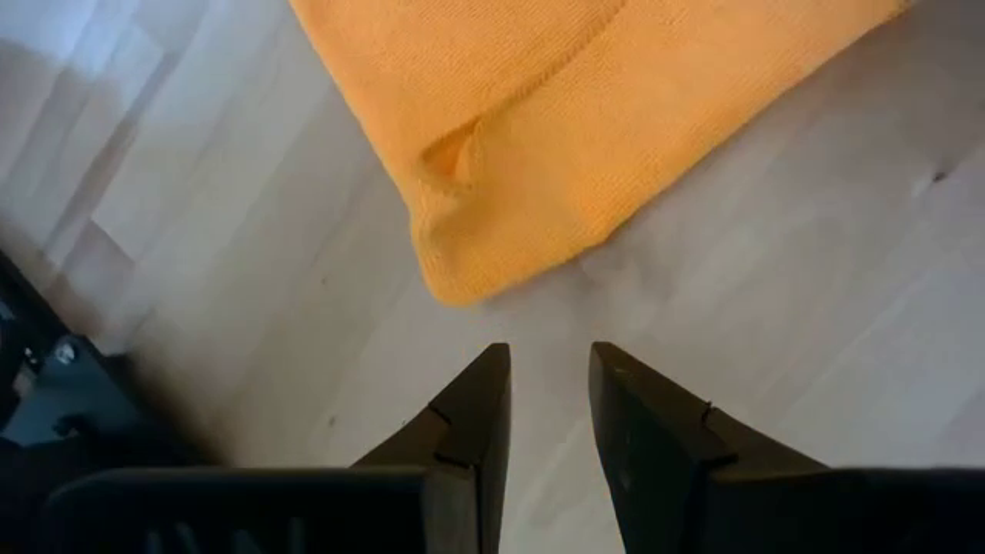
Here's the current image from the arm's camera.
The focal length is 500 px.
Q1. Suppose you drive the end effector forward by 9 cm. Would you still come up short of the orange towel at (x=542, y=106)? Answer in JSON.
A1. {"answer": true}

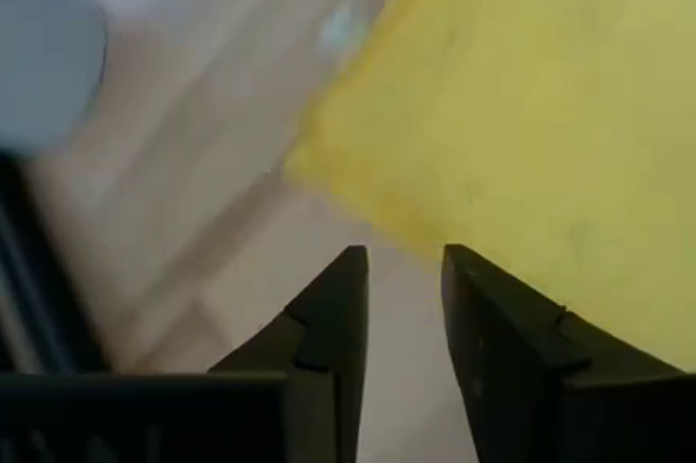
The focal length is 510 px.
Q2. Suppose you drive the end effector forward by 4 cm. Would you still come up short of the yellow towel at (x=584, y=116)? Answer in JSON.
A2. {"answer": true}

